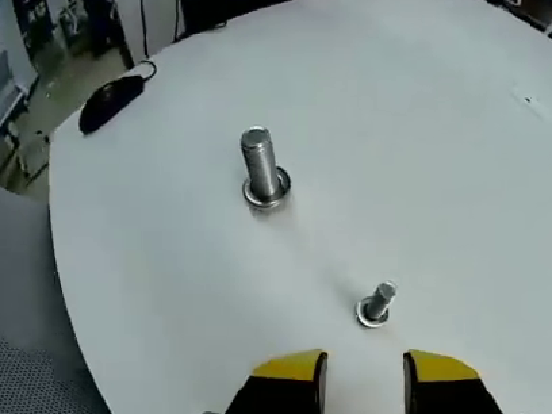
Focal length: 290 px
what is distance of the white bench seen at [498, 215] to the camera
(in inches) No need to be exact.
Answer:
Maybe 7 inches.
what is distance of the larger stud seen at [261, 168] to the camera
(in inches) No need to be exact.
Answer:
Maybe 7 inches.
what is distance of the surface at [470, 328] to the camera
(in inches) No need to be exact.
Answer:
Maybe 6 inches.
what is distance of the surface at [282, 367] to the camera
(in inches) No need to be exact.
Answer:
Maybe 3 inches.
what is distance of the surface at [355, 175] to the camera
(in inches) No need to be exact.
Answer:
Maybe 9 inches.
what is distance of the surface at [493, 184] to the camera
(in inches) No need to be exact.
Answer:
Maybe 8 inches.
